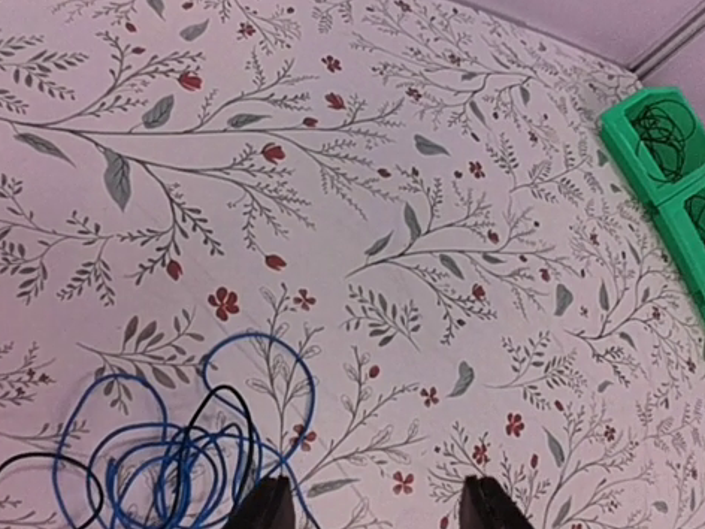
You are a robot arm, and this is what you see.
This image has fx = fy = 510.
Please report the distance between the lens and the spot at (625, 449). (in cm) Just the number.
35

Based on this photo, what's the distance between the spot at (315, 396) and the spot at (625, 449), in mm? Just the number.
263

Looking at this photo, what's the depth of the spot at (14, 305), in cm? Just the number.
21

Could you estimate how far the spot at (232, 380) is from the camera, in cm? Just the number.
24

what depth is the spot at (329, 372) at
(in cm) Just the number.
27

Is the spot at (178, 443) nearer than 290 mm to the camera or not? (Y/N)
Y

